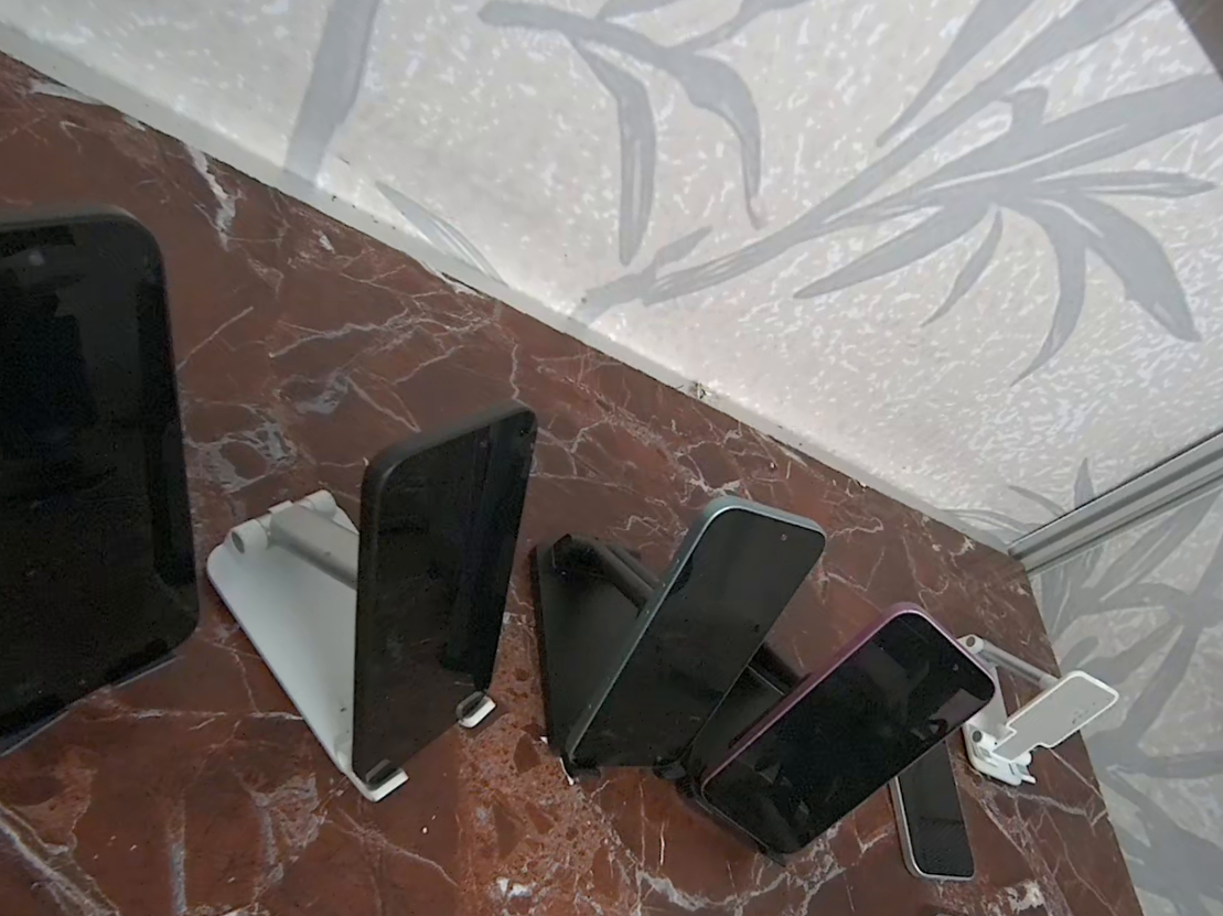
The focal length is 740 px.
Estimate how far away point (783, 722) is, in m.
0.371
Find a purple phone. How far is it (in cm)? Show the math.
Position in the image: (898, 687)
Opposite edges: (734, 826), (955, 641)
Size in pixels = sqrt((955 - 734)^2 + (826 - 641)^2) = 288 px
True size ≈ 14.8 cm
Distance = focal length * true size / size in pixels = 740 * 14.8 / 288 = 38.0 cm
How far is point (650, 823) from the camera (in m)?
0.393
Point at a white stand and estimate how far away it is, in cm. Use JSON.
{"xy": [280, 568], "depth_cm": 31.4}
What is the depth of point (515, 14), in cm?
40.4
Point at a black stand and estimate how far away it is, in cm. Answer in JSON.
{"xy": [582, 623], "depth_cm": 41.5}
